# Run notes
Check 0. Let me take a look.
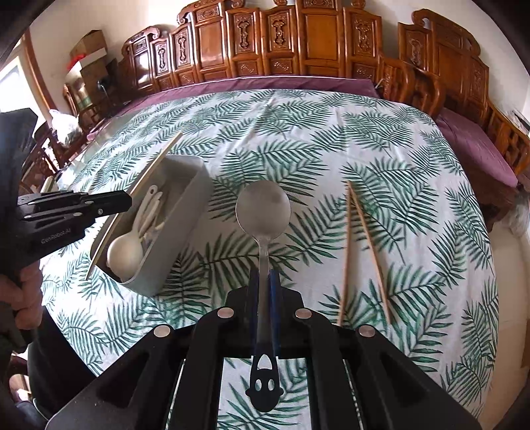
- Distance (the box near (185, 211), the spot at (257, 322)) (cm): 20.6
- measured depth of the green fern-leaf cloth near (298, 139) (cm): 36.2
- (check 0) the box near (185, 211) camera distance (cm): 25.1
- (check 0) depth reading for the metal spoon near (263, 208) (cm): 15.5
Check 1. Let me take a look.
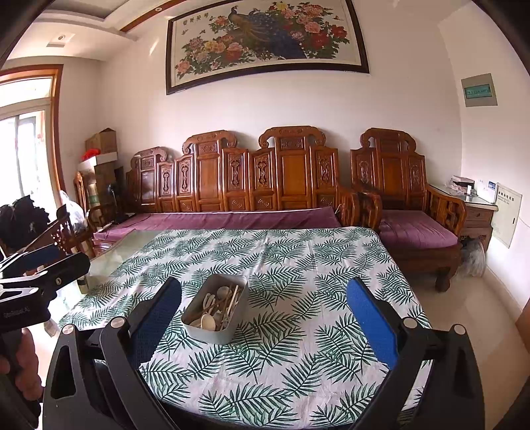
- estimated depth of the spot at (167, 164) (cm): 172.0
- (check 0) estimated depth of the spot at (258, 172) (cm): 32.4
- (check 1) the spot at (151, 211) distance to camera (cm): 181.6
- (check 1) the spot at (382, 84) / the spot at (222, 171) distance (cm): 156.7
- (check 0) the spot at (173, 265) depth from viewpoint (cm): 24.7
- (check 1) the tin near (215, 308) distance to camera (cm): 50.7
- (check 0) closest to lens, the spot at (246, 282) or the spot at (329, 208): spot at (246, 282)
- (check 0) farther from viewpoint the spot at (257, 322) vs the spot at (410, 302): spot at (410, 302)
